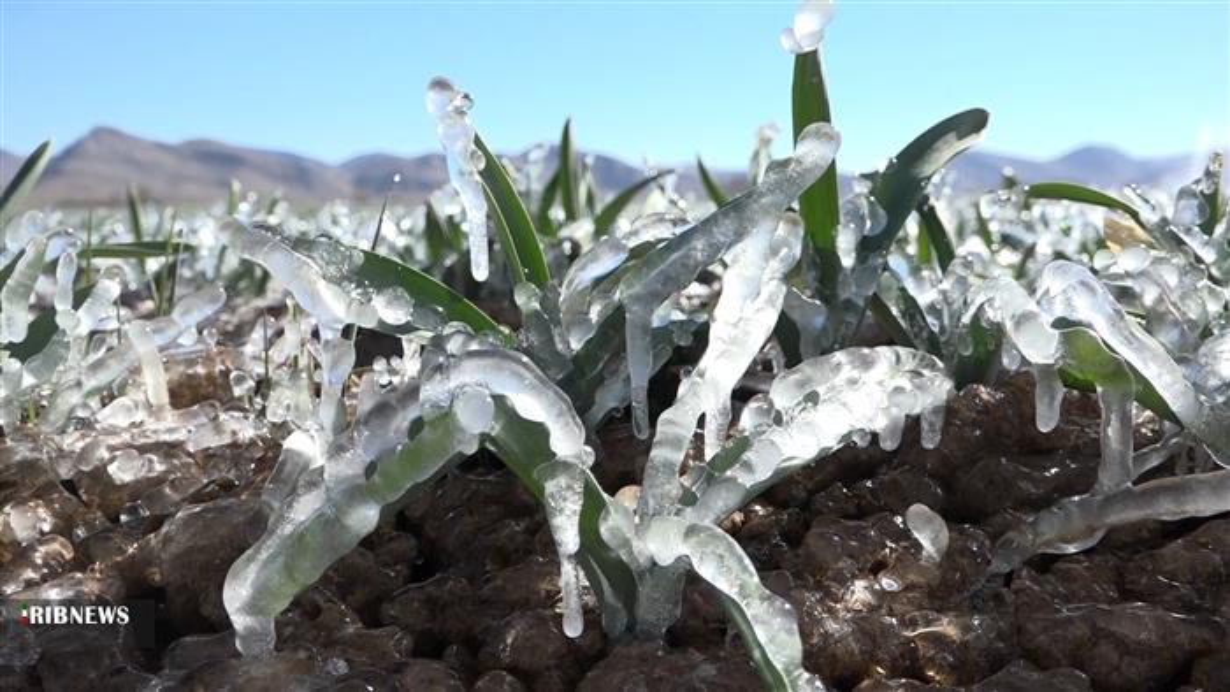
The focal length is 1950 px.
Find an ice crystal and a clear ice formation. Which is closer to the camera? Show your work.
Ice crystal: pixel (463, 164), depth ≈ 40.2 cm
Clear ice formation: pixel (399, 466), depth ≈ 34.9 cm
Depths: 34.9 < 40.2
Answer: clear ice formation
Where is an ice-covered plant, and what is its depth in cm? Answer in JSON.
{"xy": [1099, 352], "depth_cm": 38.4}
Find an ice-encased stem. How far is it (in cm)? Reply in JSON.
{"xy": [710, 250], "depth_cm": 38.0}
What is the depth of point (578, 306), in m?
0.43
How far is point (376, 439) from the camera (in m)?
0.35
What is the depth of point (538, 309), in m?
0.42
